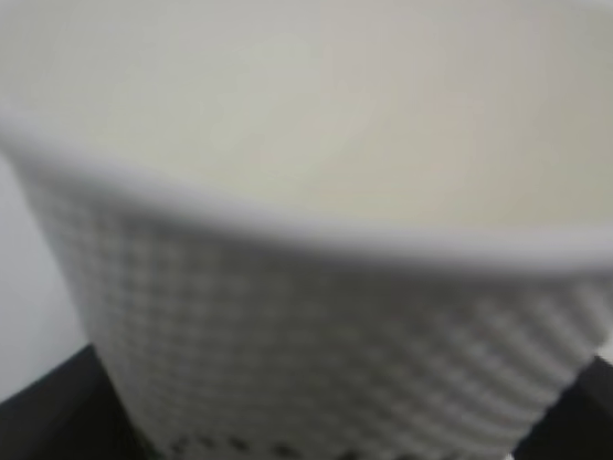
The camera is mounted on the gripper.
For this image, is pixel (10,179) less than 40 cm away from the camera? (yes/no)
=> Yes
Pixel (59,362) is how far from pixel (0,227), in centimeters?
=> roughly 6.8 cm
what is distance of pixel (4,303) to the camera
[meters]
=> The camera is 0.175 m from pixel (4,303).
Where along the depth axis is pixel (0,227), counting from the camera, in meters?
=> Estimated at 0.200 m.
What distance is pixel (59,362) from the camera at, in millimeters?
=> It's roughly 161 mm from the lens.
